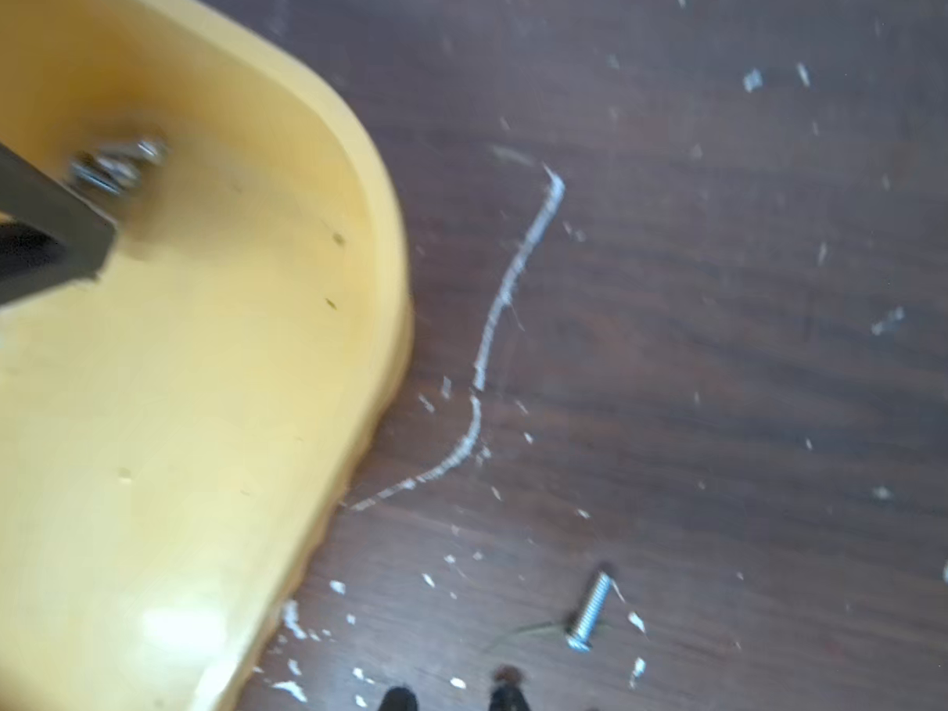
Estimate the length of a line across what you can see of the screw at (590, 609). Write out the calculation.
True span ≈ 2.5 cm
Edge pixels: (575, 649), (605, 570)
Apparent span = √((605 - 575)² + (649 - 570)²) = 85 px
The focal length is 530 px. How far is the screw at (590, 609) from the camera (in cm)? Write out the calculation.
Depth = focal length · true span / apparent span = 530 · 2.5 / 85 = 15.6 cm
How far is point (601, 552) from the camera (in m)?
0.166
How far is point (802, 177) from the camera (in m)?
0.159
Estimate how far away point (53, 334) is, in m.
0.188
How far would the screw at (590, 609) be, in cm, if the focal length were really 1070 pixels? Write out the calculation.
Depth = focal length · true span / apparent span = 1070 · 2.5 / 85 = 31.5 cm
